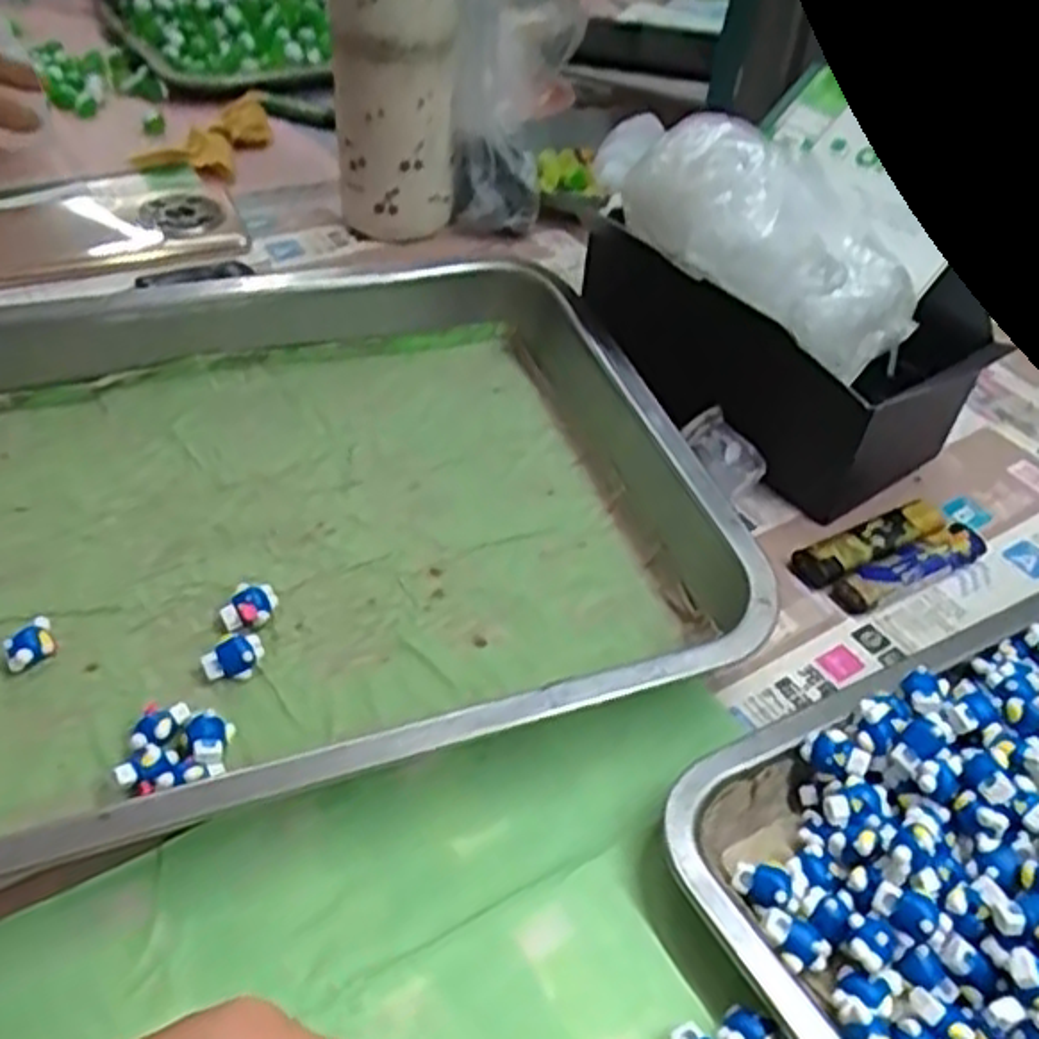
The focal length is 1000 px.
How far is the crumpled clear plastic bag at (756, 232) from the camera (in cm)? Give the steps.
Endpoints: (618, 124), (913, 331)
True size ≈ 16.0 cm
Size in pixels = √((913 - 618)² + (331 - 124)²) = 360 px
Depth = focal length · true size / size in pixels = 1000 · 16.0 / 360 = 44.4 cm
